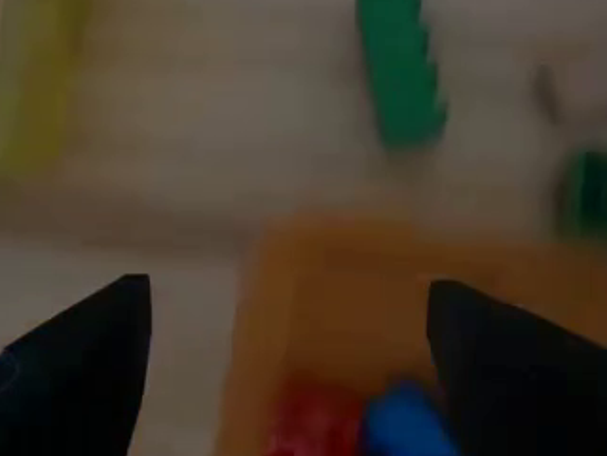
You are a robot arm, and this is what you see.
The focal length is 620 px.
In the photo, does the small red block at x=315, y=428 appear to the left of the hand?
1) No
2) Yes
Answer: 1
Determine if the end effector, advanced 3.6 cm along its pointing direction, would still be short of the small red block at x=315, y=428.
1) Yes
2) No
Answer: 1
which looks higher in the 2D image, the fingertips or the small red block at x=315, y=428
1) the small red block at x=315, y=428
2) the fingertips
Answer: 2
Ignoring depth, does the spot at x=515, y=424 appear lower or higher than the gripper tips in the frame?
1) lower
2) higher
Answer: 1
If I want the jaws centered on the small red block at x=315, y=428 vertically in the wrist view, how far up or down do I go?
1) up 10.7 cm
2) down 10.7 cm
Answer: 2
